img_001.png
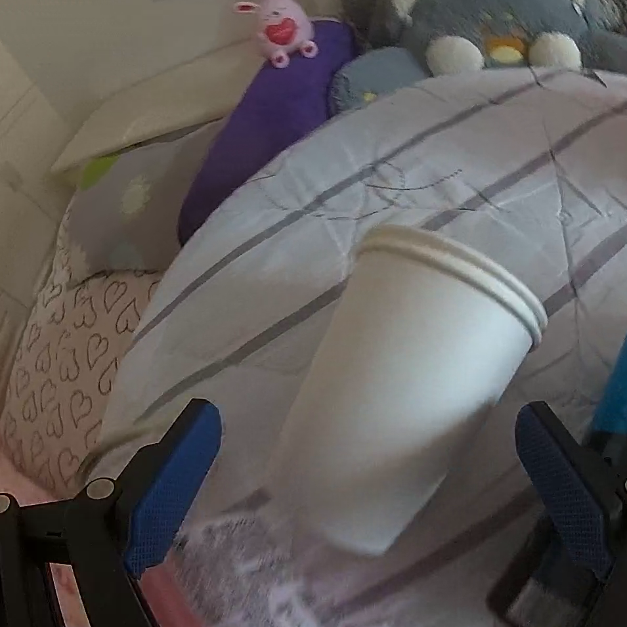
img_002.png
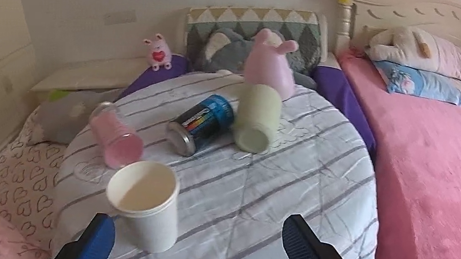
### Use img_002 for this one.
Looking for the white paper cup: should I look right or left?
left

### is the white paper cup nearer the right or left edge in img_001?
right

